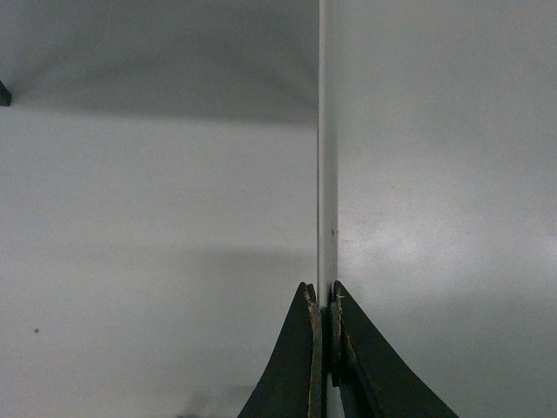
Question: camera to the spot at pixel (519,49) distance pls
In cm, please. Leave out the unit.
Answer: 13.2

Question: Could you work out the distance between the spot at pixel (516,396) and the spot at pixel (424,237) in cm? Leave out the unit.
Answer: 5.4

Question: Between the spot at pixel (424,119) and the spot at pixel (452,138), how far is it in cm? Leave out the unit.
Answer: 1.2

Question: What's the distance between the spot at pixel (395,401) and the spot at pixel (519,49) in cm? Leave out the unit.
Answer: 13.9

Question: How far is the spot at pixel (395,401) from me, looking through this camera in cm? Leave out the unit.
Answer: 6.1

